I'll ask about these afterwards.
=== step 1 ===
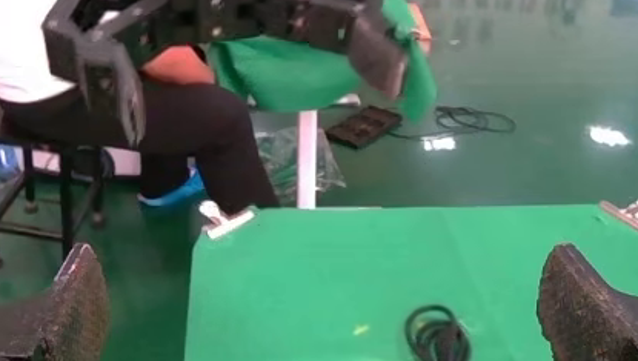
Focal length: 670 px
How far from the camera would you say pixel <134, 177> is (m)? I'd say 2.26 m.
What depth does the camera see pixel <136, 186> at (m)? Somewhere near 2.22 m.
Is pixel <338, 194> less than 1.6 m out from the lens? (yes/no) No
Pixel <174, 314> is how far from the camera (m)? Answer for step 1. Pixel <174, 314> sits about 1.70 m away.
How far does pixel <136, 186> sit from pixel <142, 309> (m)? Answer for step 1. Somewhere around 0.62 m.
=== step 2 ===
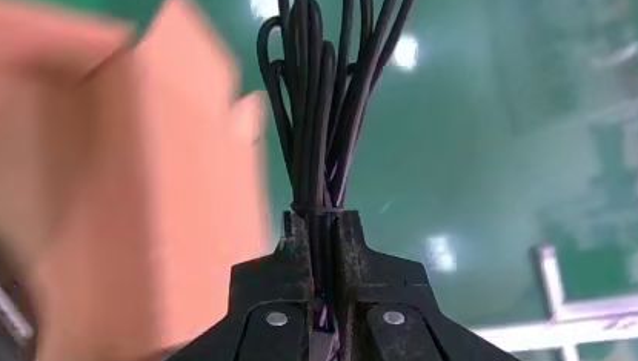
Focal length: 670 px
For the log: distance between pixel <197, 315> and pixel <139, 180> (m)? Approximately 0.09 m.
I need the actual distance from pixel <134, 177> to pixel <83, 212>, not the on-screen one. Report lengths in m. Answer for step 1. Roughly 0.36 m in a straight line.
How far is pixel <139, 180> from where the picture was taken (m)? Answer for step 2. About 0.40 m.
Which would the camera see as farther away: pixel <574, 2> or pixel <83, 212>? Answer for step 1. Pixel <574, 2>, I'd say.
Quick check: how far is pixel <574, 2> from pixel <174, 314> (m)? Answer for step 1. Close to 3.26 m.
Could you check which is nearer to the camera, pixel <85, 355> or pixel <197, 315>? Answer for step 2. Pixel <85, 355> is nearer.
